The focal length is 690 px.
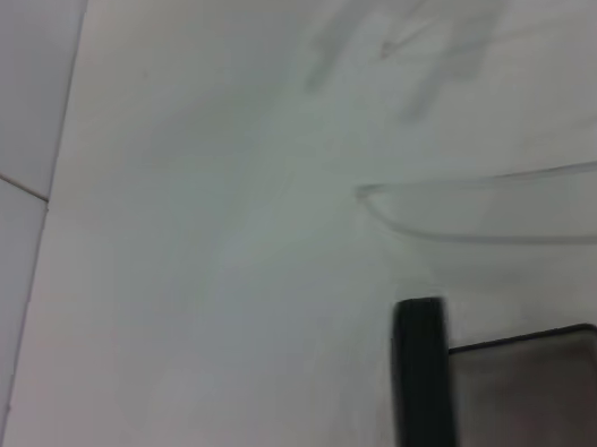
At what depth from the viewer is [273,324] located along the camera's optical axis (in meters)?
0.350

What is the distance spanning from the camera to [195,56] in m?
0.478

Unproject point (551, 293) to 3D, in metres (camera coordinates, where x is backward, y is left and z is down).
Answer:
(-0.281, -0.102, 0.028)

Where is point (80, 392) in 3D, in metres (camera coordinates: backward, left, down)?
(-0.406, 0.127, 0.098)

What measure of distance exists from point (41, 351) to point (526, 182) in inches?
12.19

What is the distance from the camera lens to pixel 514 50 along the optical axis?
0.337 metres

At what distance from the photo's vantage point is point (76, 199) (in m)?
0.485

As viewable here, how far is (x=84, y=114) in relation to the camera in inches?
20.63

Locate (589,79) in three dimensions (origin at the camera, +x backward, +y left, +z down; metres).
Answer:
(-0.309, -0.129, -0.064)

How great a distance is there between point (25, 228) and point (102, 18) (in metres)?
0.202

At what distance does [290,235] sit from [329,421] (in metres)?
0.101

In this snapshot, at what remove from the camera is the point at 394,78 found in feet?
1.218

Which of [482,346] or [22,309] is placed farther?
[22,309]

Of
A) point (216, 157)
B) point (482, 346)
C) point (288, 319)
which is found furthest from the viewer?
point (216, 157)

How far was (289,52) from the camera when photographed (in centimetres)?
42.6

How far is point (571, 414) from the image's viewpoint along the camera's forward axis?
0.255 meters

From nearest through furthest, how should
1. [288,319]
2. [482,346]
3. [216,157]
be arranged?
[482,346], [288,319], [216,157]

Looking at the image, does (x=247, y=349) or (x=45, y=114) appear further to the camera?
(x=45, y=114)

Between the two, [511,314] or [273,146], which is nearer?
[511,314]

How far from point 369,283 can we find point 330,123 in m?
0.102

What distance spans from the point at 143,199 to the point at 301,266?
0.142m

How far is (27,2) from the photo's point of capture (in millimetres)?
513

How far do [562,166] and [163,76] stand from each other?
29.3cm
